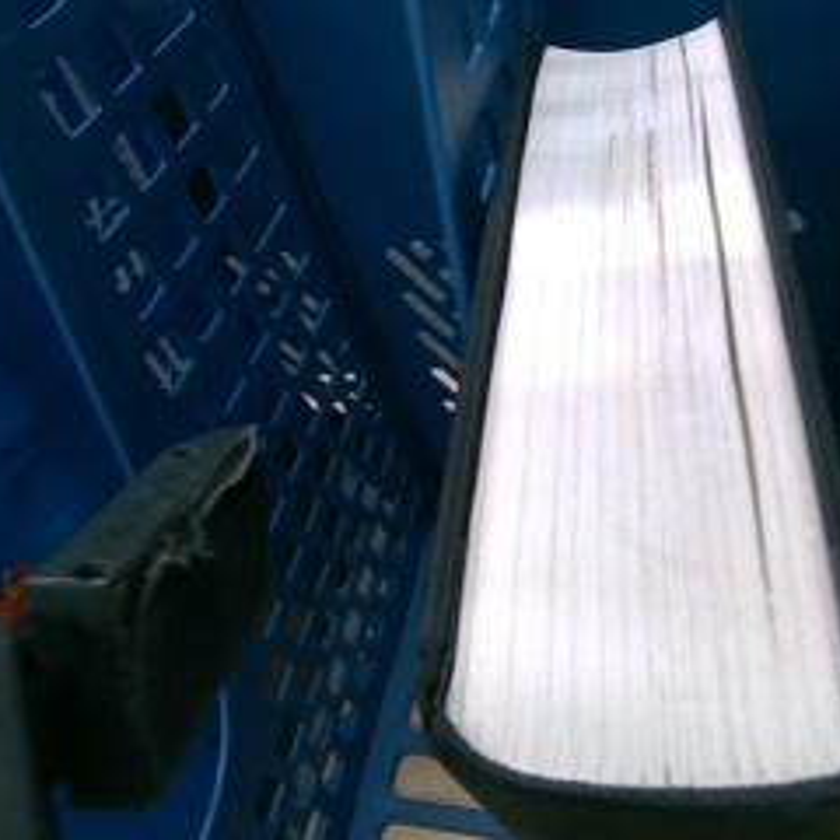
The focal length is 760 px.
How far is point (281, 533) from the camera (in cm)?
22.2
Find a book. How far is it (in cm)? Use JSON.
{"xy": [652, 708], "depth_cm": 5.8}
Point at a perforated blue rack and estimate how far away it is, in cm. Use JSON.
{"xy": [246, 148], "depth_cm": 20.6}
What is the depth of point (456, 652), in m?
0.07
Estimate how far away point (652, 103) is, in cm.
12.9
